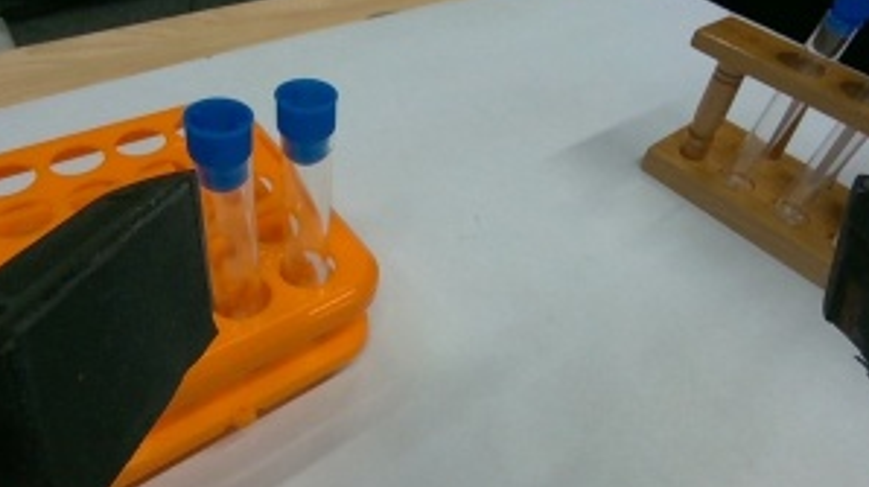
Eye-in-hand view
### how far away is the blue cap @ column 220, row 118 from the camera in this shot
0.152m, roughly.

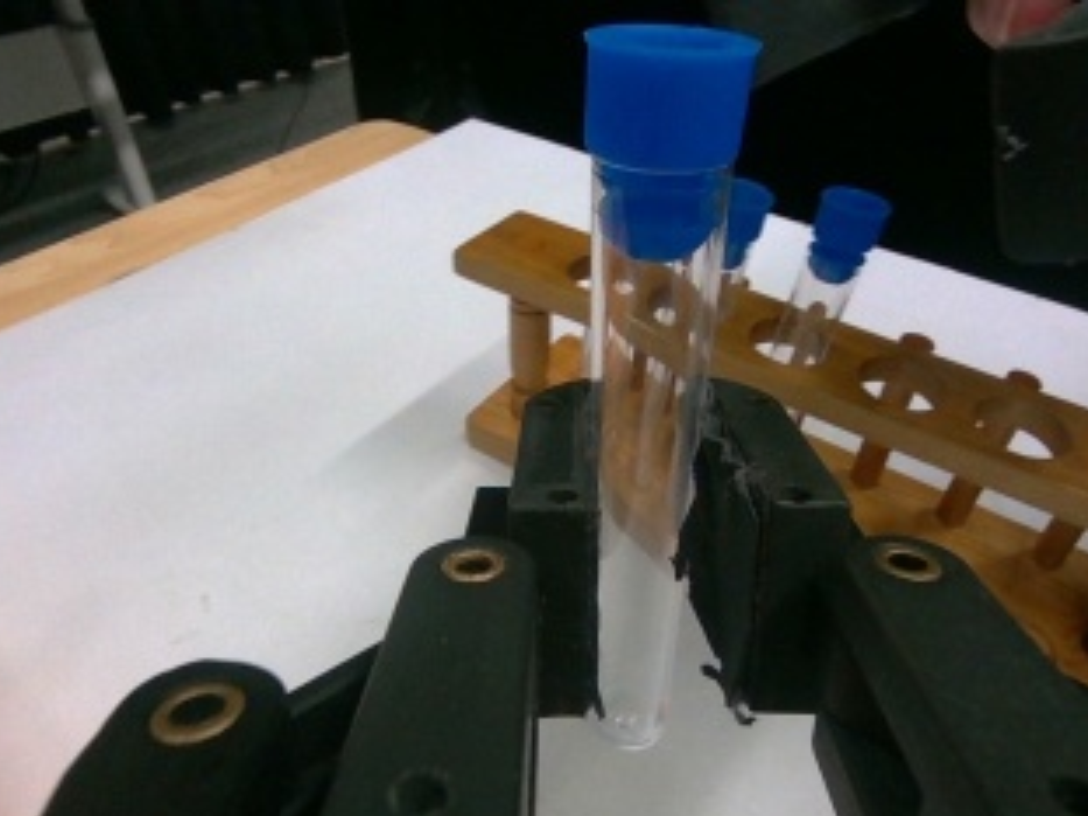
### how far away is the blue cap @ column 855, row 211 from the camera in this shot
0.183m, roughly.

